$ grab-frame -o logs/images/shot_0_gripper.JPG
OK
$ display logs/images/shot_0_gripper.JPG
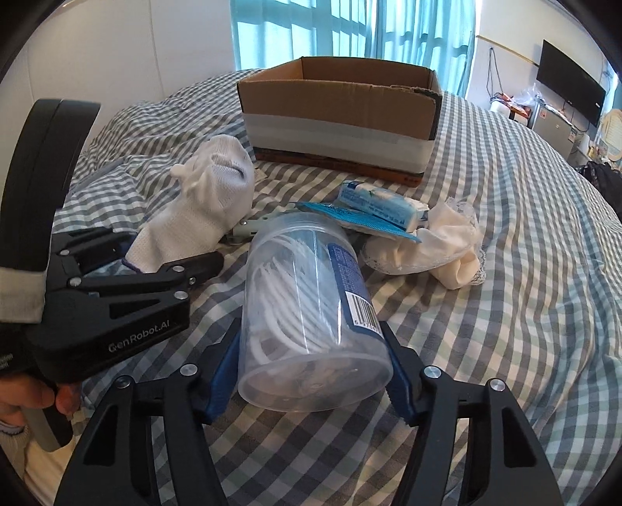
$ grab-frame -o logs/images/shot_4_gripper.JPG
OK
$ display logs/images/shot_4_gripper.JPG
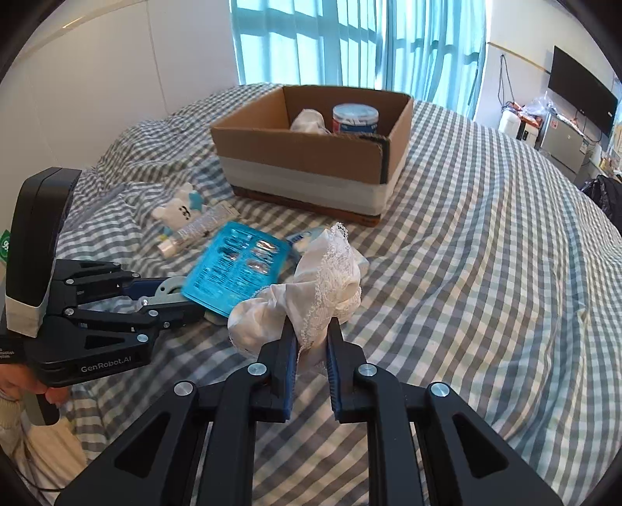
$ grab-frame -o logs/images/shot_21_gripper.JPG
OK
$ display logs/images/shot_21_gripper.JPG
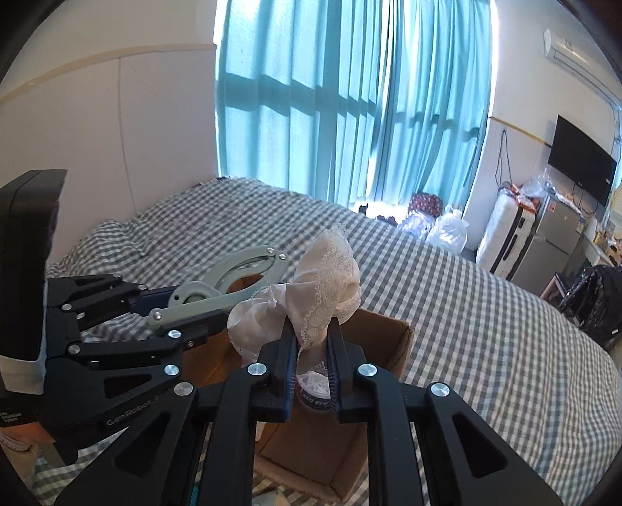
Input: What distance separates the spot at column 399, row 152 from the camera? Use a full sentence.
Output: Along the camera's viewing axis, the spot at column 399, row 152 is 185.2 cm out.
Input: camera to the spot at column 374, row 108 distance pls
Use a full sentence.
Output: Along the camera's viewing axis, the spot at column 374, row 108 is 162.5 cm out.
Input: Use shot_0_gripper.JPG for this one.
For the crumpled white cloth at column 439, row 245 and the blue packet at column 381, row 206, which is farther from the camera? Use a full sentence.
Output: When the crumpled white cloth at column 439, row 245 and the blue packet at column 381, row 206 are compared by camera distance, the farther is the blue packet.
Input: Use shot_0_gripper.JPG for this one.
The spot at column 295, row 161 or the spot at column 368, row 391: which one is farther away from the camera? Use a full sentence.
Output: For the spot at column 295, row 161 versus the spot at column 368, row 391, the deeper object is the spot at column 295, row 161.
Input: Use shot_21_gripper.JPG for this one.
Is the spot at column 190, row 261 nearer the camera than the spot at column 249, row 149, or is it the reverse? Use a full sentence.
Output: Measured from the camera, the closer of the spot at column 190, row 261 and the spot at column 249, row 149 is the spot at column 190, row 261.
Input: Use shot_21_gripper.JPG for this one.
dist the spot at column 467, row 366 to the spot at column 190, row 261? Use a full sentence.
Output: The actual distance between the spot at column 467, row 366 and the spot at column 190, row 261 is close to 51.8 cm.
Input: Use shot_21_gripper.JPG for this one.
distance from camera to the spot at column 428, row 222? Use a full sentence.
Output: The spot at column 428, row 222 is at a depth of 163.2 cm.
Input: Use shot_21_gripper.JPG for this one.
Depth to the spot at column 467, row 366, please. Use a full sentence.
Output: The depth of the spot at column 467, row 366 is 26.8 cm.
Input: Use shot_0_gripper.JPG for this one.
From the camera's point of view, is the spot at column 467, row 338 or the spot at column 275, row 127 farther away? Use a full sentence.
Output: Checking the spot at column 275, row 127 against the spot at column 467, row 338, the farther from the camera turns out to be the spot at column 275, row 127.
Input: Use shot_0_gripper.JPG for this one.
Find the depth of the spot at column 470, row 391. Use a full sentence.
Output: The spot at column 470, row 391 appears at a camera distance of 6.2 cm.
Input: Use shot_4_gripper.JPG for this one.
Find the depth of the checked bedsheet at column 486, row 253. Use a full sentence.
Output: The photo places the checked bedsheet at column 486, row 253 at a depth of 19.8 cm.
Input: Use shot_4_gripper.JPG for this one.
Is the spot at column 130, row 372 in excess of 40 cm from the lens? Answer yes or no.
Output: No.
